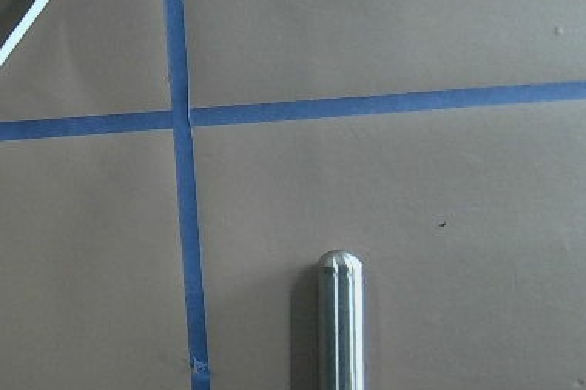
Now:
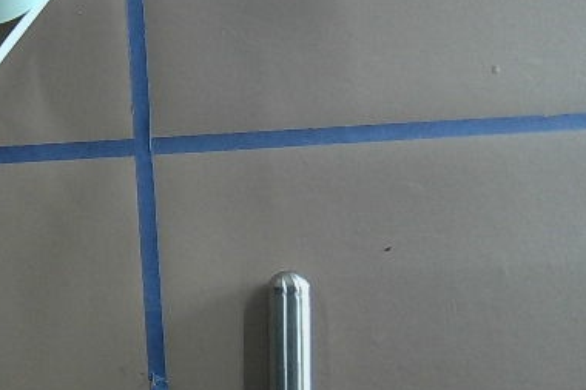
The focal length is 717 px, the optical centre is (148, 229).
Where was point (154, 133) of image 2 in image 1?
[194, 103]
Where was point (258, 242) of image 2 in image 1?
[305, 219]
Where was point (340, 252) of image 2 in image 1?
[392, 228]
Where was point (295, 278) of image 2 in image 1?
[346, 257]
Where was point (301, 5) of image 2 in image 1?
out of view
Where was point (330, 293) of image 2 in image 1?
[382, 272]
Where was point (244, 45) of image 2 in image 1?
[289, 7]
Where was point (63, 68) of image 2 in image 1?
[95, 34]
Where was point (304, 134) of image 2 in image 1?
[354, 103]
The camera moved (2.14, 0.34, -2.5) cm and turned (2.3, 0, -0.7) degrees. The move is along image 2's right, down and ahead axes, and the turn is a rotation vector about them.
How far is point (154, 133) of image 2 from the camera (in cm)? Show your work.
Same point in image 1: (194, 103)
Lens distortion: small
With the camera's turn undone = (194, 103) rotated by (-2.3, 0, 0.7) degrees = (195, 133)
Parallax in x = 195 - 154 = 41 px
Pixels from centre = 195 - 148 = 47 px
Depth = (focal length * move right - pixels from centre * move ahead) / parallax = (717 * 2.14 - 47 * (-2.5)) / 41 = (1534.38 - (-117.5)) / 41 = 1651.88 / 41 = 40.3 cm
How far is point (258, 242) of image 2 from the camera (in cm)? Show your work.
Same point in image 1: (305, 219)
Lens distortion: small
With the camera's turn undone = (305, 219) rotated by (-2.3, 0, 0.7) degrees = (305, 250)
Parallax in x = 305 - 258 = 47 px
Pixels from centre = 305 - 148 = 157 px
Depth = (focal length * move right - pixels from centre * move ahead) / parallax = (717 * 2.14 - 157 * (-2.5)) / 47 = (1534.38 - (-392.5)) / 47 = 1926.88 / 47 = 41.0 cm
